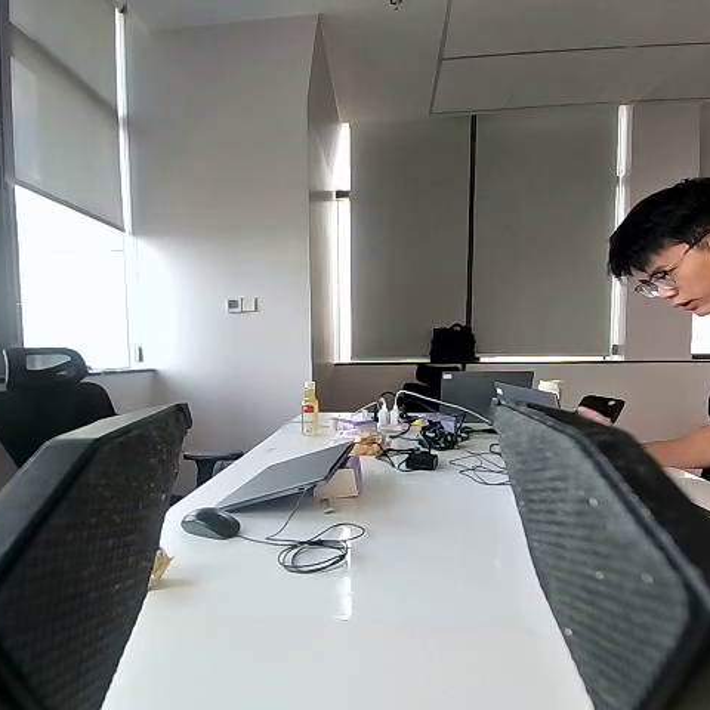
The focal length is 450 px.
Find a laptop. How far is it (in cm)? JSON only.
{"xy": [274, 484], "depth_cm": 89.7}
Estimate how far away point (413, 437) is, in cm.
147.6
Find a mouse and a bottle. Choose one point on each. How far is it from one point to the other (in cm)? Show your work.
Mouse: at (215, 524), depth ~ 73.5 cm
Bottle: at (309, 403), depth ~ 154.7 cm
Offset in the image plane ~ 20.4 cm
Depth offset = 154.7 - 73.5 = 81.2 cm
Straight-line distance = sqrt(offset in the image plane**2 + depth offset**2) = sqrt(20.4**2 + 81.2**2) = 83.7 cm
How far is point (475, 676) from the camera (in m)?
0.418
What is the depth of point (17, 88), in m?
1.724
